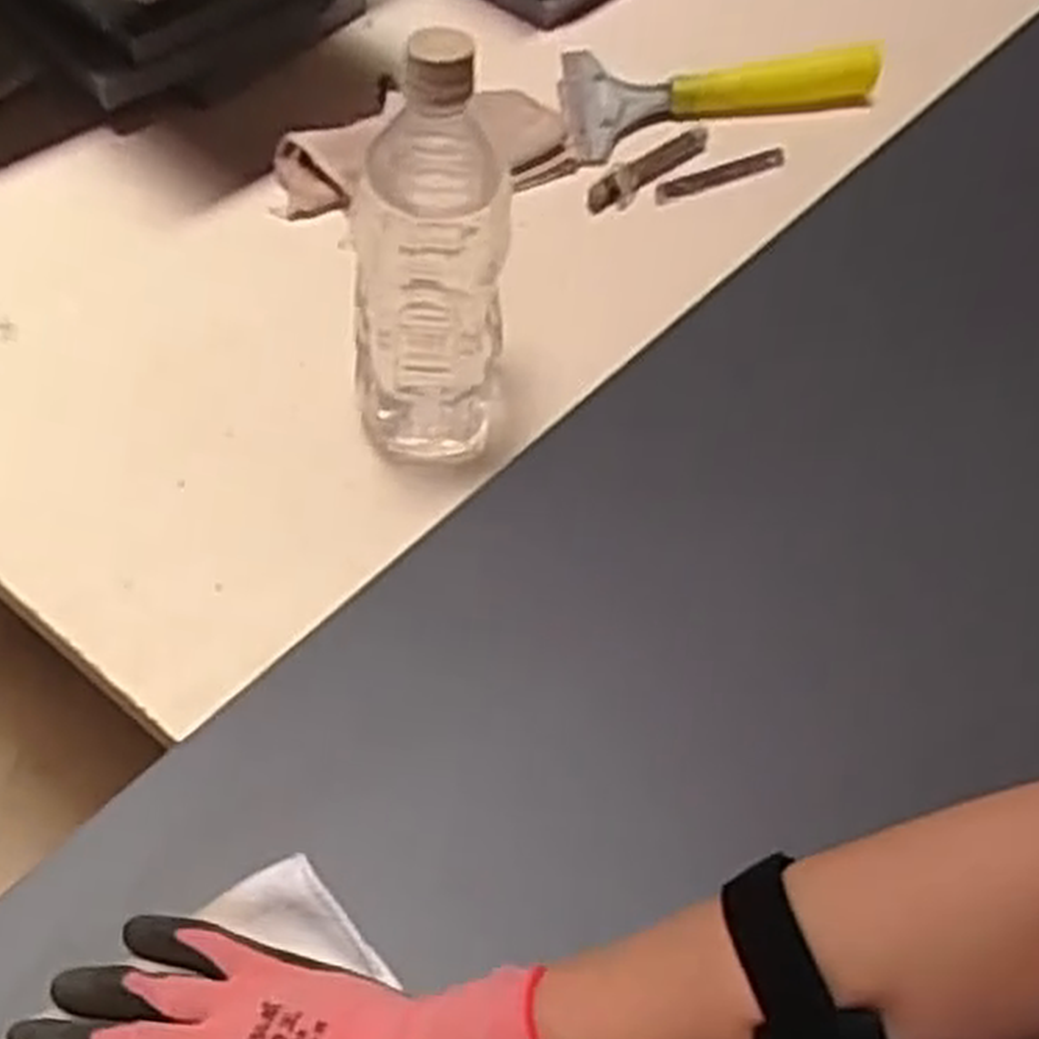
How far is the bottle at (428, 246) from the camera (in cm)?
56.4
